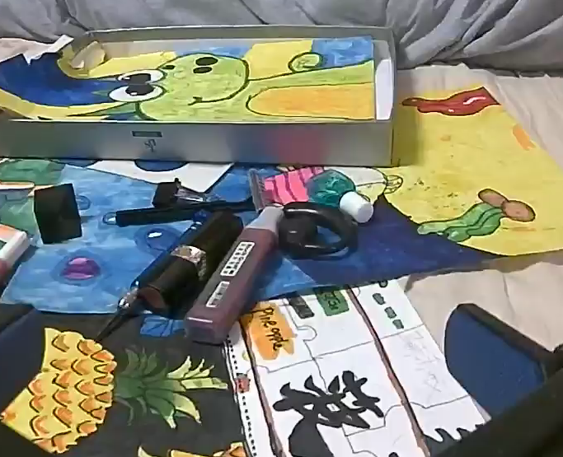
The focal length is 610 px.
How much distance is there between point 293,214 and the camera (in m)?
0.39

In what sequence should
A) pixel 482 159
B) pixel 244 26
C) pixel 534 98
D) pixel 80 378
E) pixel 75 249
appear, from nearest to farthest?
pixel 80 378 → pixel 75 249 → pixel 482 159 → pixel 534 98 → pixel 244 26

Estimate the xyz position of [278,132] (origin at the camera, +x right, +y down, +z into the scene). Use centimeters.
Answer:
(-0.2, -6.8, 43.6)

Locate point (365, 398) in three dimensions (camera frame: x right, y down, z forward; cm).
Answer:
(3.7, 7.6, 26.4)

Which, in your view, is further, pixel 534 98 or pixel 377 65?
pixel 377 65

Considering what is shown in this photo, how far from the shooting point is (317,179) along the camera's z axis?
407mm

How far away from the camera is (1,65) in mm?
519

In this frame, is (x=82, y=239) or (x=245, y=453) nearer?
(x=245, y=453)

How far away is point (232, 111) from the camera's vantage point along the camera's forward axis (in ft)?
1.76

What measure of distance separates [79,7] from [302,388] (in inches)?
24.71

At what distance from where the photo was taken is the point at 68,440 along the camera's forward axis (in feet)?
0.82

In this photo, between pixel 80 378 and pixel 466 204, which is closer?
pixel 80 378

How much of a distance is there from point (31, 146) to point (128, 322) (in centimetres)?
23.1

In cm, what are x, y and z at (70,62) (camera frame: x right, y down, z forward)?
(-23.1, -18.1, 62.8)

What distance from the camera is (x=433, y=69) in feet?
1.94

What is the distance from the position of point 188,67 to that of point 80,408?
1.471 ft

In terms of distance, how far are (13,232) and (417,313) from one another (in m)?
0.27

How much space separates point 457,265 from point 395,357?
79 mm

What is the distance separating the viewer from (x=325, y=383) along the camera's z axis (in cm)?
27.5

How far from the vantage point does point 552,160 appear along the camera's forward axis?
0.44 meters

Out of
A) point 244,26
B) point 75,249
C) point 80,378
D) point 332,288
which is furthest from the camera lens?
point 244,26

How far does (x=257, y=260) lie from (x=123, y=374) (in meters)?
0.10

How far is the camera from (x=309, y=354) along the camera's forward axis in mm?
291
